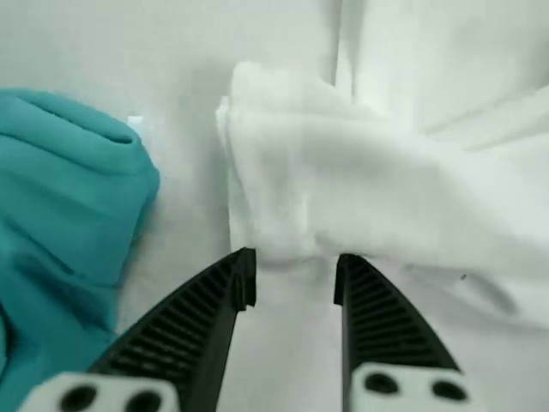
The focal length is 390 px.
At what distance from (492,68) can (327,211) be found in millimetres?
71

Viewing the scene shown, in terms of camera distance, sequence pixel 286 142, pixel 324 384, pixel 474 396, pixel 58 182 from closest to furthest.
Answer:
pixel 474 396
pixel 58 182
pixel 286 142
pixel 324 384

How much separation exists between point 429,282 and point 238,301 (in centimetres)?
7.5

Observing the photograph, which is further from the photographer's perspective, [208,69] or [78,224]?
[208,69]

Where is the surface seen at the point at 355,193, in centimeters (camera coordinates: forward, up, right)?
(13.6, 0.4, 2.9)

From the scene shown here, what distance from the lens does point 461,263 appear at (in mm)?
136

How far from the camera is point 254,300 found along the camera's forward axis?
5.08 inches

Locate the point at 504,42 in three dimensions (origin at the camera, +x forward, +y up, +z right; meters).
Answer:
(0.124, 0.052, 0.074)

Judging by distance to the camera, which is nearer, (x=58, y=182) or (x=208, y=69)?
(x=58, y=182)

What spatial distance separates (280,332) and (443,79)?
0.367 ft

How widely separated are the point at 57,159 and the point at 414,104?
113 millimetres

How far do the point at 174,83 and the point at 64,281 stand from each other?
76 mm

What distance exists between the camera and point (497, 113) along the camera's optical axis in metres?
0.127

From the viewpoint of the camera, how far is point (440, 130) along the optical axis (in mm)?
131

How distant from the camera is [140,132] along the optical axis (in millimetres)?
144

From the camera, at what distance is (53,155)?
113mm

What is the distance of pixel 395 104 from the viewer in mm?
131

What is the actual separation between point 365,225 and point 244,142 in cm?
5.2

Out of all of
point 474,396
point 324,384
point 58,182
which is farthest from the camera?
point 324,384

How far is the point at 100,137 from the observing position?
11.1 cm

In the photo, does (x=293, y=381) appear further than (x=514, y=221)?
Yes

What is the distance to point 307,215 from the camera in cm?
14.0

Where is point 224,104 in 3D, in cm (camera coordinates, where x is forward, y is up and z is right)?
(13.8, 3.6, -1.8)
